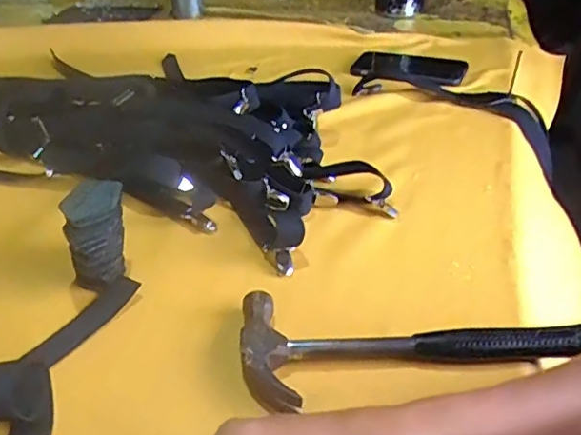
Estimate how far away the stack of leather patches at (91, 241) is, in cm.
45.4
